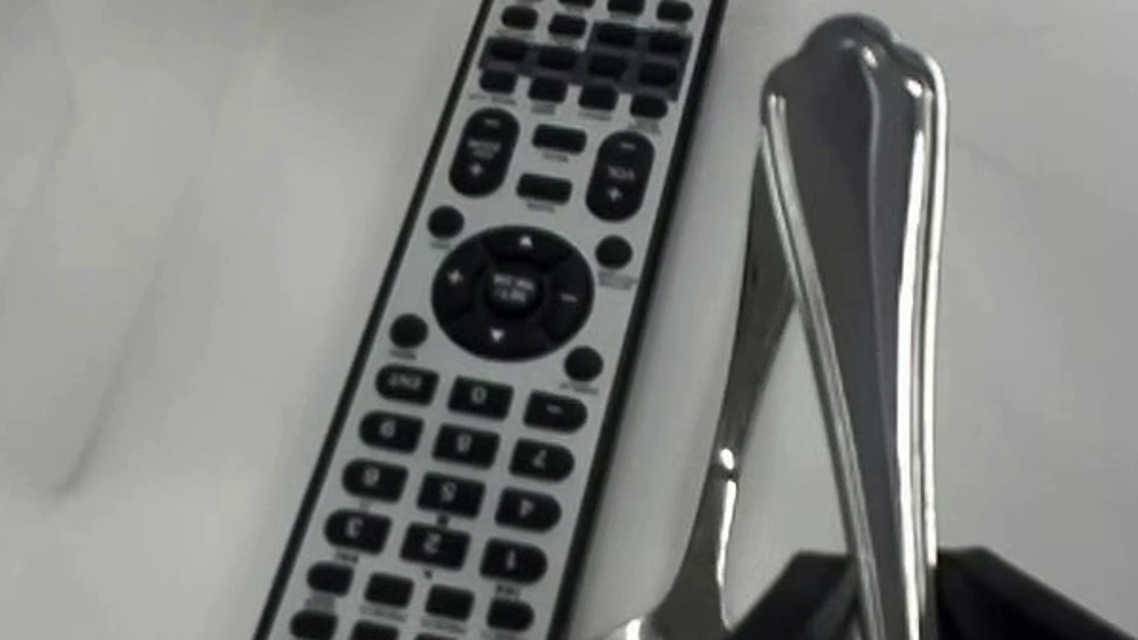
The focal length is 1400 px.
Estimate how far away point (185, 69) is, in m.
0.305
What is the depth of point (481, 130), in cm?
27.2
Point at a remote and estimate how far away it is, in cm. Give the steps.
Pixel: (441, 530)
Opposite edges: (362, 341), (613, 430)
Size in the image = sqrt((613 - 362)^2 + (430 - 341)^2) = 266 px
True size ≈ 4.9 cm
Depth = focal length * true size / size in the image = 1400 * 4.9 / 266 = 25.8 cm
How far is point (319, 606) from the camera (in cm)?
23.0
